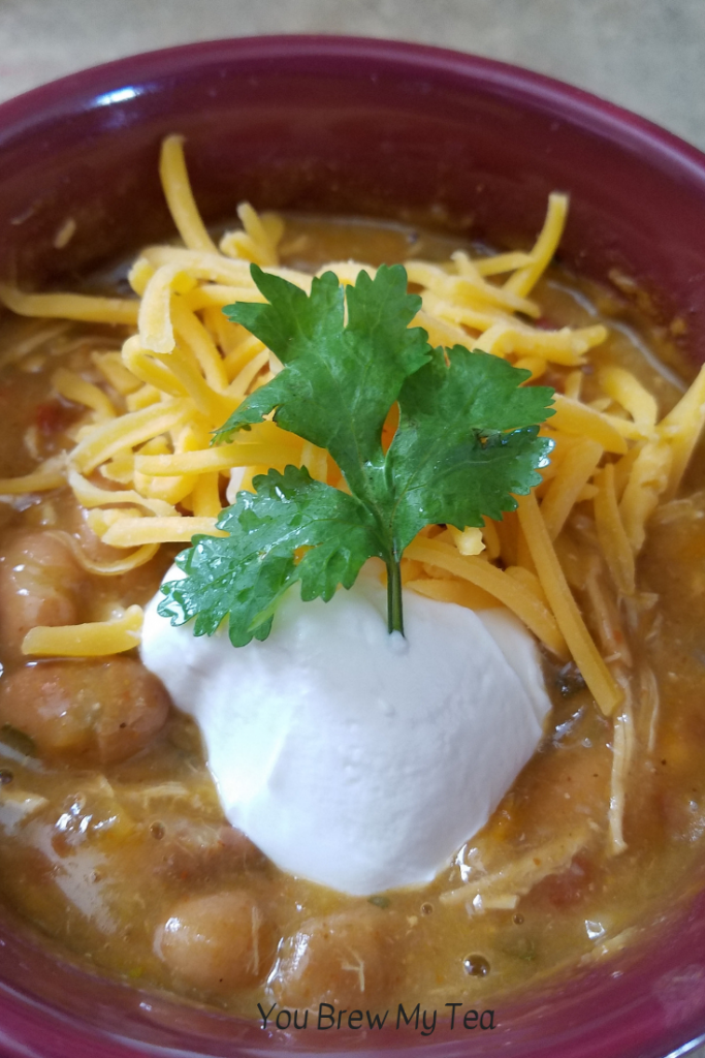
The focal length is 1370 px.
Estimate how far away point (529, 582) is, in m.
0.173
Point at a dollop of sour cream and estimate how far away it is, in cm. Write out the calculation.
Position in the image: (360, 730)
Opposite edges: (177, 705), (535, 743)
Apparent size = sqrt((535 - 177)**2 + (743 - 705)**2) = 360 px
Physical size ~ 4.4 cm
Depth = focal length * physical size / apparent size = 1370 * 4.4 / 360 = 16.7 cm
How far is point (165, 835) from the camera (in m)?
0.169
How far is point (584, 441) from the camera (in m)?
0.181
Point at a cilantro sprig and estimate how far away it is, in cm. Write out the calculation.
Position in the image: (346, 421)
Opposite edges: (193, 629), (456, 347)
Apparent size = sqrt((456 - 193)**2 + (629 - 347)**2) = 386 px
Physical size ~ 4.7 cm
Depth = focal length * physical size / apparent size = 1370 * 4.7 / 386 = 16.7 cm
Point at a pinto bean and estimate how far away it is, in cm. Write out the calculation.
Position in the image: (337, 960)
Opposite edges: (271, 990), (390, 934)
Apparent size = sqrt((390 - 271)**2 + (990 - 934)**2) = 132 px
Physical size ~ 1.5 cm
Depth = focal length * physical size / apparent size = 1370 * 1.5 / 132 = 15.6 cm
